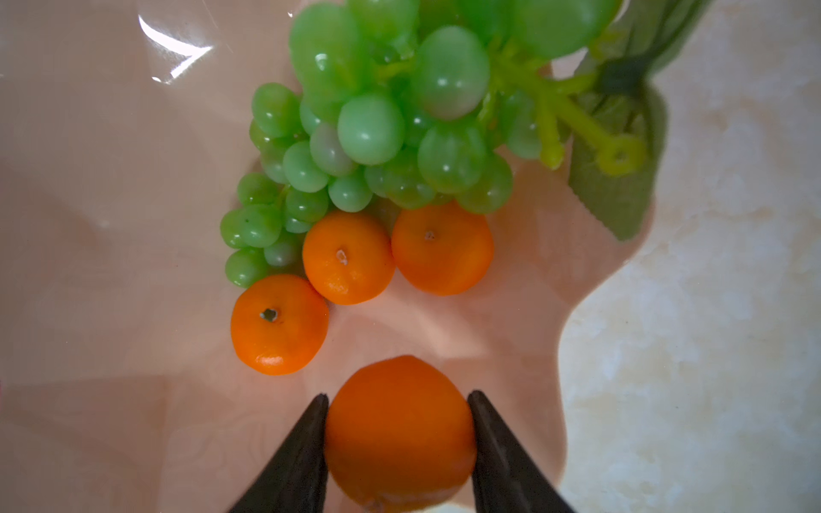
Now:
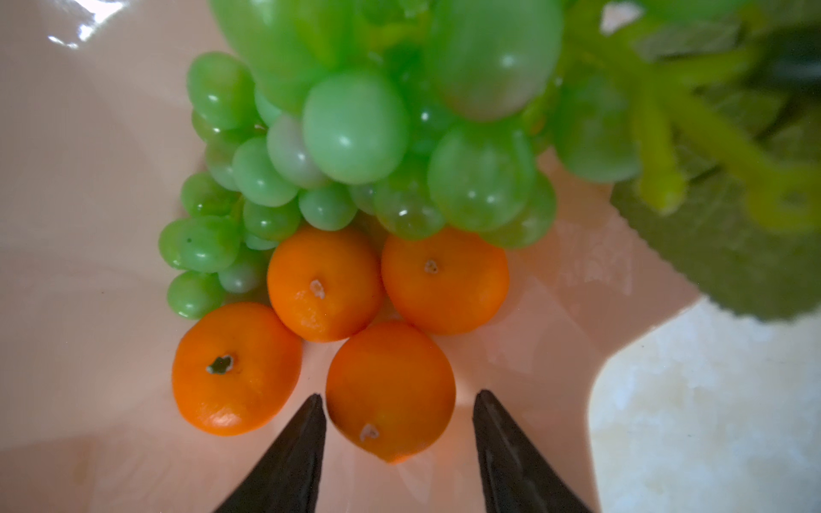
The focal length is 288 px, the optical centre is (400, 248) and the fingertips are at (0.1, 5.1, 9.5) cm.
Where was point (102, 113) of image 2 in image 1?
[184, 131]
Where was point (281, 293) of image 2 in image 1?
[313, 262]
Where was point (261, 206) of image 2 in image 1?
[301, 192]
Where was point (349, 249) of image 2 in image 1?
[366, 228]
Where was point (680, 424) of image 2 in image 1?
[667, 397]
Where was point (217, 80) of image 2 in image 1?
[272, 102]
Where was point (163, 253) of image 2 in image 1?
[223, 235]
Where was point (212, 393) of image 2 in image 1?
[261, 337]
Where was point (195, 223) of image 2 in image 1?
[249, 209]
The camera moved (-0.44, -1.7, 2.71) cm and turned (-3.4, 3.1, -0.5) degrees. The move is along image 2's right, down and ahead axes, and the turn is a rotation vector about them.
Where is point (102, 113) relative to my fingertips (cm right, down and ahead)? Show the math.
Match in image 1: (184, 131)
Lens distortion: small
Without the rotation = (184, 131) rotated by (3.4, -3.1, 0.5) degrees = (153, 103)
Disparity in x = 153 - 102 = 51 px
Pixels from centre = 153 - 400 = -247 px
Depth = (focal length × move right - pixels from centre × move ahead) / disparity = (288 × (-0.44) - (-247) × 2.71) / 51 = (-126.72 - (-669.37)) / 51 = 542.65 / 51 = 10.6 cm
Right of the camera ≈ -11.0 cm
Down from the camera ≈ -4.6 cm
From the fingertips = (right, down, depth) - fingertips = (-11.0, -4.6, 10.6) - (0.1, 5.1, 9.5) = (-11.1, -9.7, 1.1) cm
Between the fingers? no
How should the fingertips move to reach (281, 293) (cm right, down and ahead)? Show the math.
Match in image 1: (313, 262)
Lens distortion: small
Without the rotation = (313, 262) rotated by (3.4, -3.1, 0.5) degrees = (296, 244)
Disparity in y = 244 - 293 = -49 px
Pixels from centre = 244 - 248 = -4 px
Depth = (focal length × move down - pixels from centre × move ahead) / disparity = (288 × (-1.7) - (-4) × 2.71) / (-49) = (-489.6 - (-10.84)) / (-49) = -478.76 / (-49) = 9.8 cm
Right of the camera = (x - centre x) × depth / focal length = (281 - 400) × 9.8 / 288 = -4.0 cm
Down from the camera = (y - centre y) × depth / focal length = (293 - 248) × 9.8 / 288 = 1.5 cm
From the fingertips = (right, down, depth) - fingertips = (-4.0, 1.5, 9.8) - (0.1, 5.1, 9.5) = (-4.1, -3.6, 0.3) cm
Between the fingers? no
